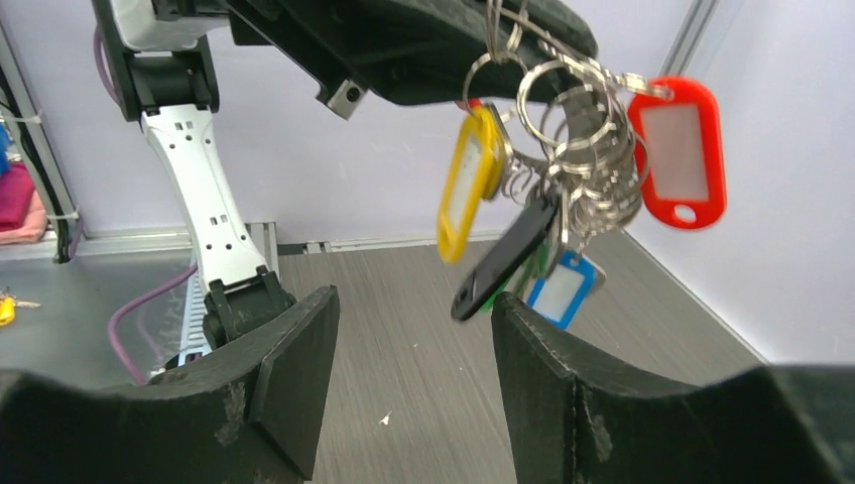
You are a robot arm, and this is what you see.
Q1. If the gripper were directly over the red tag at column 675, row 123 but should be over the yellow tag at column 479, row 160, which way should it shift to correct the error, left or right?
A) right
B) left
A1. B)

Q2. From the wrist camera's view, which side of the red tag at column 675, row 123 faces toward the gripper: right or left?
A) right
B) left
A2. B)

